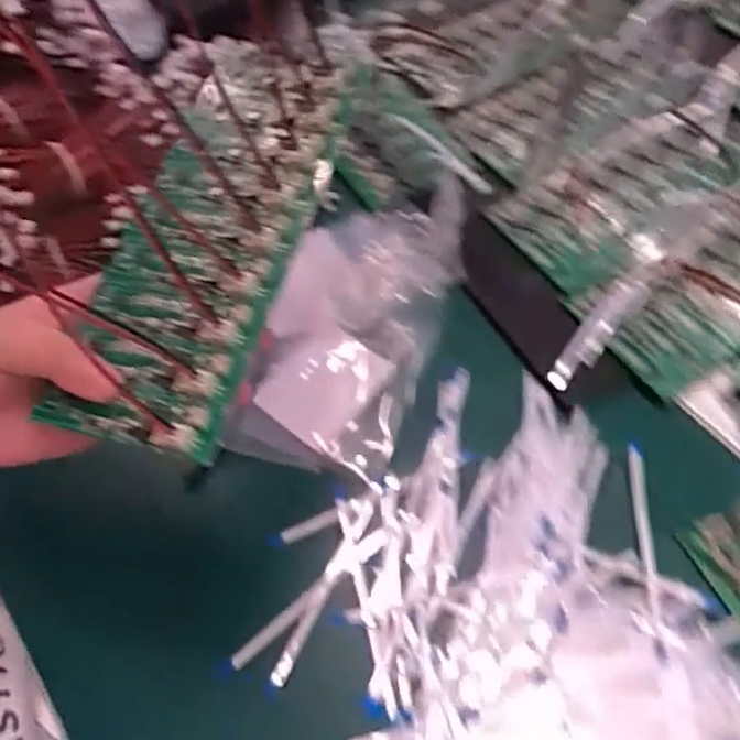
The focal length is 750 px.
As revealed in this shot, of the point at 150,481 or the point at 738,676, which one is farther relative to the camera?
the point at 150,481

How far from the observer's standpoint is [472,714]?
13.17 inches

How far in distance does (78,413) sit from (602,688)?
0.829 feet

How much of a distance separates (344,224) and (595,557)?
26.2cm

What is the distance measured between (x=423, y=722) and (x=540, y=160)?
365mm

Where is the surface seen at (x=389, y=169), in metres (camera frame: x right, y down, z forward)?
(0.013, -0.137, 0.512)

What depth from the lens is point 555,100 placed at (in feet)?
1.843

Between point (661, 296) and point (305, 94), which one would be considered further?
point (661, 296)

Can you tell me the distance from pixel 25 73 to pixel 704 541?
1.501 feet

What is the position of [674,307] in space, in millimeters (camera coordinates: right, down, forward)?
(177, -36, 436)

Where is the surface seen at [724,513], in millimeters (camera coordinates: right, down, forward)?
(175, 71, 372)

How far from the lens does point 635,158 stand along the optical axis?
0.513 m

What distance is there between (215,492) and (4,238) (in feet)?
0.586

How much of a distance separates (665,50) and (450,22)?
0.167m

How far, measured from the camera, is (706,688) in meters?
0.331

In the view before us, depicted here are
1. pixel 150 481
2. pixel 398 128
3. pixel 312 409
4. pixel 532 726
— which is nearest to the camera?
pixel 532 726

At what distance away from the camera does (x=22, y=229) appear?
16.37 inches

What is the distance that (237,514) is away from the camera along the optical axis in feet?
1.291

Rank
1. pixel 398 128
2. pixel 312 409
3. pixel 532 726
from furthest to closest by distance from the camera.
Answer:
pixel 398 128, pixel 312 409, pixel 532 726

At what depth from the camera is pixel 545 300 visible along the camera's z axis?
1.473 ft

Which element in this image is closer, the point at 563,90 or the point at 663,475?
the point at 663,475

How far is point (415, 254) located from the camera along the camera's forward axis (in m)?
0.454

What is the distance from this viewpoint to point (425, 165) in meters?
0.504
